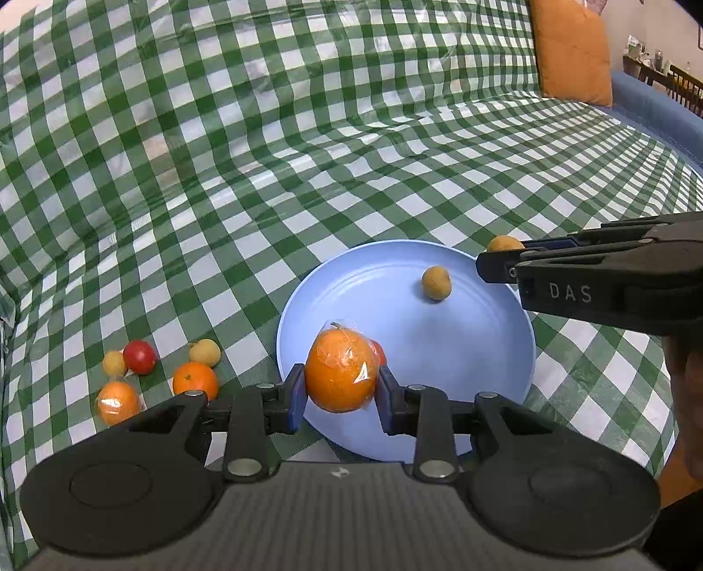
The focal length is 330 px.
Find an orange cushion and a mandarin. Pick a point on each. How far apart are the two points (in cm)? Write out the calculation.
Orange cushion: at (574, 70), depth ≈ 63.9 cm
Mandarin: at (342, 363), depth ≈ 13.6 cm
Offset across the image ≈ 102.8 cm
Depth offset = 63.9 − 13.6 = 50.3 cm
Straight-line distance = √(offset across the image² + depth offset²) = √(102.8² + 50.3²) = 114.4 cm
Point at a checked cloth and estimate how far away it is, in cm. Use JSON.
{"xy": [191, 153], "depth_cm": 42.2}
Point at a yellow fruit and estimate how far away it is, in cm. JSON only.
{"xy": [206, 352], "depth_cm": 25.5}
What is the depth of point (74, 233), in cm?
36.2
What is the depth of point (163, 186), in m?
0.421
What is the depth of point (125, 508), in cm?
3.9
